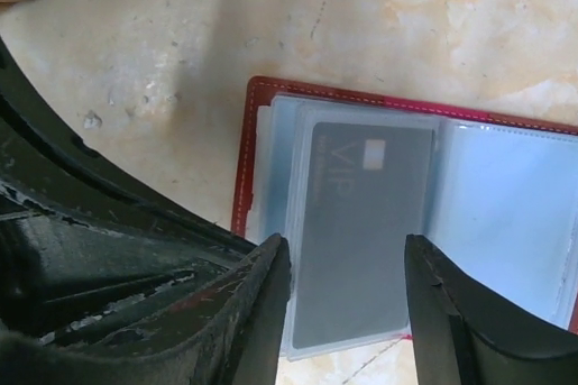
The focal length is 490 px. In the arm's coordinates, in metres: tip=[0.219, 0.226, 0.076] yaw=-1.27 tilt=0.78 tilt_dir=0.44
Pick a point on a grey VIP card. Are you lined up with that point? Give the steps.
Grey VIP card: at (357, 218)
Spot straight below the gripper: (362, 221)
Offset right in the image ≈ -0.002 m
Offset up in the image ≈ 0.002 m
Image right, in the arm's axes = (cos(yaw), sin(yaw)) = (cos(-1.27), sin(-1.27)) = (0.296, -0.955)
Image up, in the arm's axes = (-sin(yaw), cos(yaw)) = (0.955, 0.296)
Move = offset right × image right + offset up × image up = -0.002 × (0.296, -0.955) + 0.002 × (0.955, 0.296) = (0.001, 0.003) m
New position = tip + move = (0.219, 0.226) + (0.001, 0.003) = (0.220, 0.229) m
Distance to move = √(0.001² + 0.003²) = 0.003 m
Lined up (within 0.02 m)? 0.003 < 0.02, so yes
